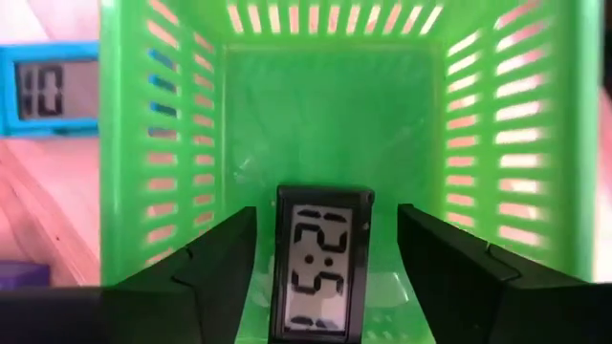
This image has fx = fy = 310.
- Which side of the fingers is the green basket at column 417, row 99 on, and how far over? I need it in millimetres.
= right by 35
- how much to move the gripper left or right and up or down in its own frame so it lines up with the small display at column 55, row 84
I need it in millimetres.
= left by 104 and up by 45
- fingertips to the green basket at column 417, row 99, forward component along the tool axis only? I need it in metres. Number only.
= 0.030
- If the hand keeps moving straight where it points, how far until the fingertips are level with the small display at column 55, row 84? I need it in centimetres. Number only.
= 2.4
